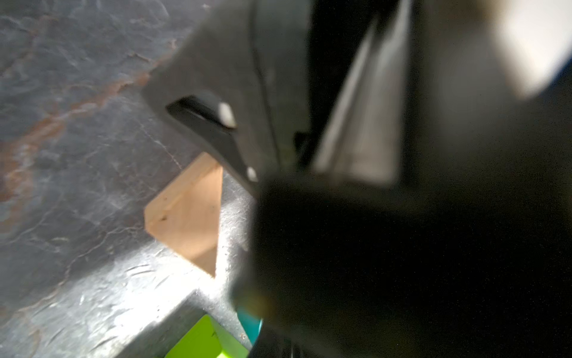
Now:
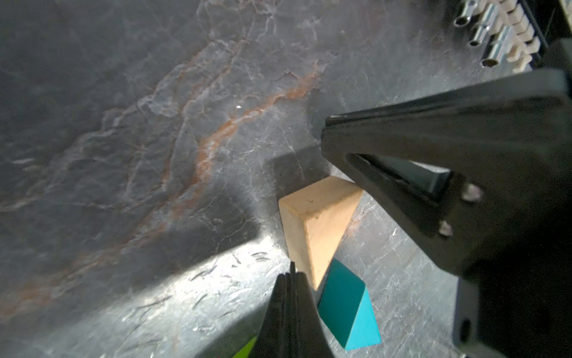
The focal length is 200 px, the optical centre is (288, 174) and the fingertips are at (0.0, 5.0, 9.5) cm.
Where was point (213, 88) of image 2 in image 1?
[9, 79]
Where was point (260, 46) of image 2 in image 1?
[78, 23]
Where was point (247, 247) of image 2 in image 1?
[116, 263]
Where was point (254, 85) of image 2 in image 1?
[80, 72]
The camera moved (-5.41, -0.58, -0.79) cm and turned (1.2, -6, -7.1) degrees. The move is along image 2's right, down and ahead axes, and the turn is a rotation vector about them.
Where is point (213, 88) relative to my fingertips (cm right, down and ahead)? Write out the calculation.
In image 1: (9, 79)
Lens distortion: small
Without the rotation = (9, 79) rotated by (-1.2, 6, 7.1) degrees = (76, 67)
Shift in x = 76 - 213 = -137 px
Pixels from centre = 76 - 288 = -212 px
Depth = (focal length × move right - pixels from centre × move ahead) / shift = (200 × (-5.41) - (-212) × (-0.79)) / (-137) = (-1082 - 167.48) / (-137) = -1249.48 / (-137) = 9.1 cm
Right of the camera ≈ -3.4 cm
Down from the camera ≈ -3.6 cm
From the fingertips = (right, down, depth) - fingertips = (-3.4, -3.6, 9.1) - (0.0, 5.0, 9.5) = (-3.4, -8.6, -0.4) cm
Between the fingers? no
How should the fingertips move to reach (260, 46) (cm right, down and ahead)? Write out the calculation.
In image 1: (78, 23)
Lens distortion: small
Without the rotation = (78, 23) rotated by (-1.2, 6, 7.1) degrees = (138, 22)
Shift in x = 138 - 260 = -122 px
Pixels from centre = 138 - 288 = -150 px
Depth = (focal length × move right - pixels from centre × move ahead) / shift = (200 × (-5.41) - (-150) × (-0.79)) / (-122) = (-1082 - 118.5) / (-122) = -1200.5 / (-122) = 9.8 cm
Right of the camera ≈ -1.4 cm
Down from the camera ≈ -5.9 cm
From the fingertips = (right, down, depth) - fingertips = (-1.4, -5.9, 9.8) - (0.0, 5.0, 9.5) = (-1.4, -10.9, 0.3) cm
Between the fingers? no
